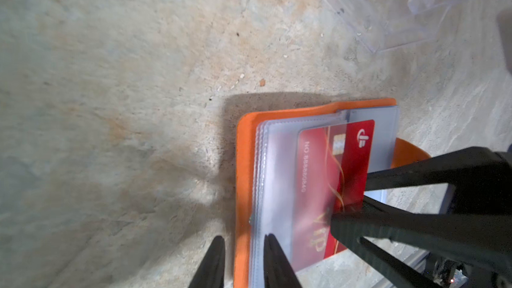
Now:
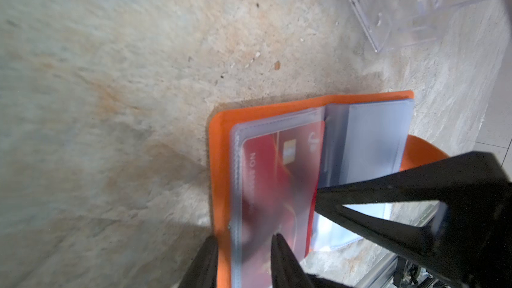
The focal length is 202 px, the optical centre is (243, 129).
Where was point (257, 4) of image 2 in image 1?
[238, 34]
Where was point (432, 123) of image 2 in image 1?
[455, 115]
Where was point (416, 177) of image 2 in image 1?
moved
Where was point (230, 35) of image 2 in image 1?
[214, 63]
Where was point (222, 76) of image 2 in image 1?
[210, 99]
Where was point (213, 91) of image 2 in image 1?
[203, 112]
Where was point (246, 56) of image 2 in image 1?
[231, 78]
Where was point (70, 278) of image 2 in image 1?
[98, 267]
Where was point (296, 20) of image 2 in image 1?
[278, 40]
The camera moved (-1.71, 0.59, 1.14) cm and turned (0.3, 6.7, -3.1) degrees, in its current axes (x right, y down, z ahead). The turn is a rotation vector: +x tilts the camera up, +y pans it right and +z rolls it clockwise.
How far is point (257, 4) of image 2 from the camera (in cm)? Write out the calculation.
Match in image 1: (238, 34)
Lens distortion: small, but non-square pixels can throw off triangulation
Estimated depth ≈ 8.1 cm
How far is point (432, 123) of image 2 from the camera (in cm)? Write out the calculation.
Match in image 1: (455, 115)
Lens distortion: small
With the camera's turn undone = (455, 115) rotated by (-0.3, -6.7, 3.1) degrees = (411, 127)
Shift in x = 411 - 432 = -21 px
Pixels from centre = 411 - 243 = 168 px
Depth = (focal length · move right - pixels from centre · move ahead) / shift = (202 · (-1.71) - 168 · 1.14) / (-21) = (-345.42 - 191.52) / (-21) = -536.94 / (-21) = 25.6 cm
